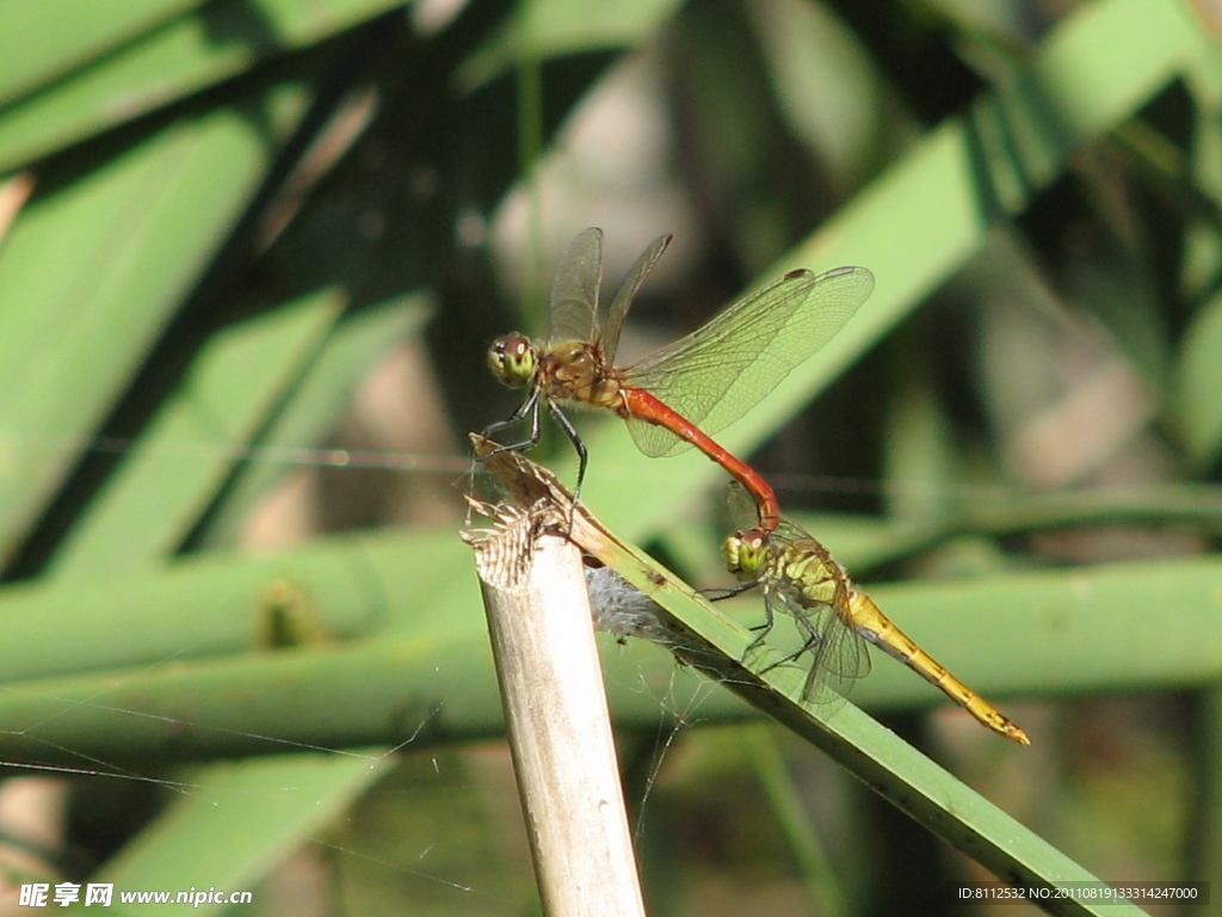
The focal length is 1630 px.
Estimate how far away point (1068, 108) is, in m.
0.16
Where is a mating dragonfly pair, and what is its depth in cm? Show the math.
Position in the image: (705, 408)
Opposite edges: (566, 251), (1020, 743)
Size in pixels = √((1020 − 566)² + (743 − 251)²) = 669 px
Real size ≈ 6.7 cm
Depth = focal length × real size / size in pixels = 1630 × 6.7 / 669 = 16.3 cm
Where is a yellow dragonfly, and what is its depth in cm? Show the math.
Position in the image: (833, 614)
Opposite edges: (730, 509), (1029, 744)
Size in pixels = √((1029 − 730)² + (744 − 509)²) = 380 px
Real size ≈ 3.5 cm
Depth = focal length × real size / size in pixels = 1630 × 3.5 / 380 = 15.0 cm
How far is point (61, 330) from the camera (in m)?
0.15
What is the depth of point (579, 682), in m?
0.11
